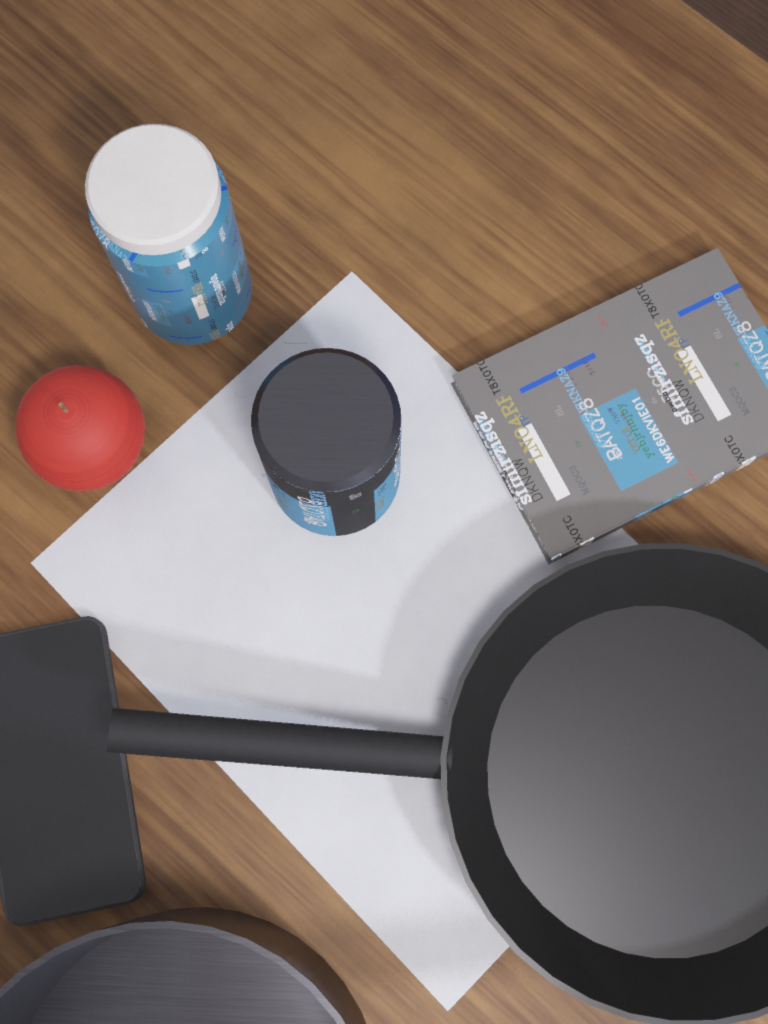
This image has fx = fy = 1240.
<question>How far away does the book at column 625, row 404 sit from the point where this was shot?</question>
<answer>Somewhere near 0.704 m.</answer>
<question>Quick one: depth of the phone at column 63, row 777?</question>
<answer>It's roughly 0.665 m from the lens.</answer>
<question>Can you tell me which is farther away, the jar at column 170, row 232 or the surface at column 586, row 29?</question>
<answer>The more distant is the surface at column 586, row 29.</answer>
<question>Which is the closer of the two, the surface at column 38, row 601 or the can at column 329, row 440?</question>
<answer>It's the can at column 329, row 440.</answer>
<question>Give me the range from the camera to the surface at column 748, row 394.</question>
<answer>Close to 0.705 m.</answer>
